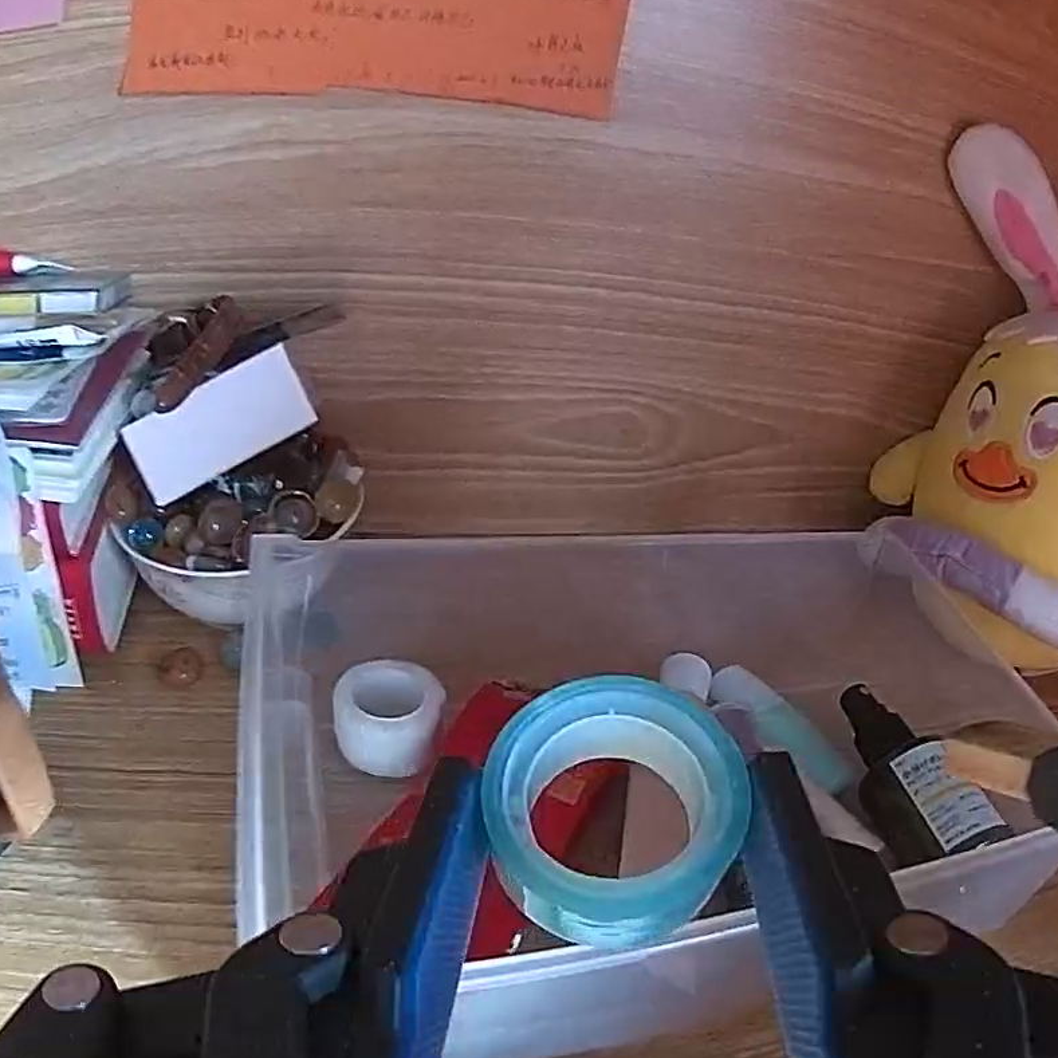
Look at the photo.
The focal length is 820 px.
The side of the image the blue tape roll must move toward to reach the yellow chick plush is the right.
The blue tape roll is the target; the vertical direction the yellow chick plush needs to travel in the image is down.
the yellow chick plush is the destination; in depth from the camera, the blue tape roll goes farther
